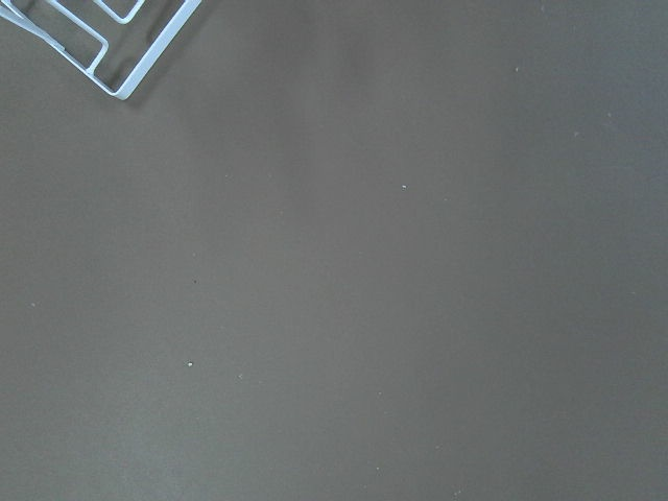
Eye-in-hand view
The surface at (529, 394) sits 35 centimetres from the camera.
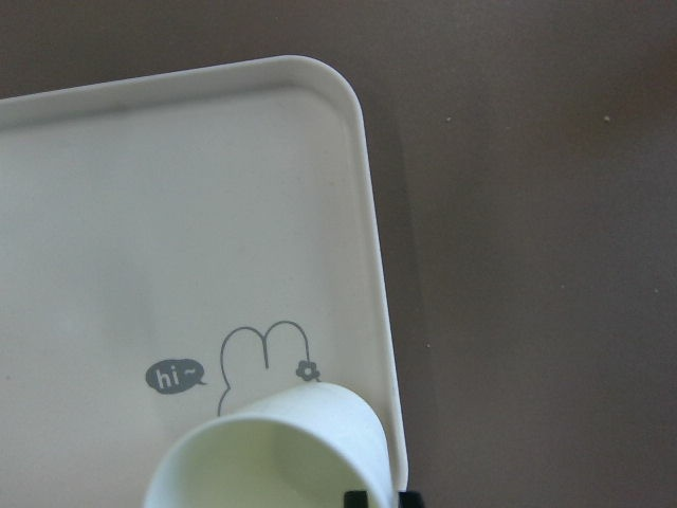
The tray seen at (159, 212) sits 24 centimetres from the camera.
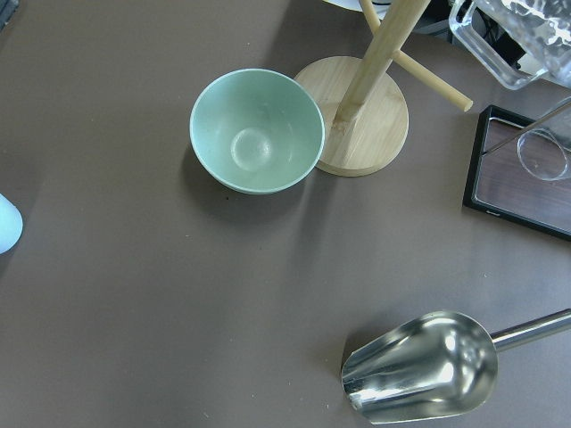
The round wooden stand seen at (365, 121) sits 48 centimetres from the camera.
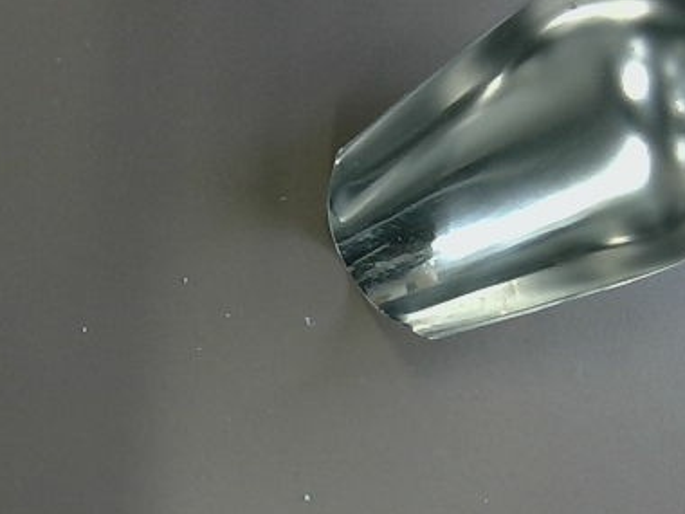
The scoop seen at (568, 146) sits 27 centimetres from the camera.
